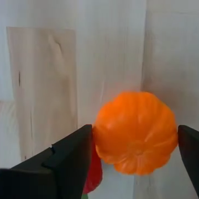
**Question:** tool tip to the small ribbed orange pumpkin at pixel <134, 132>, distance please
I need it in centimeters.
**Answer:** 1.2

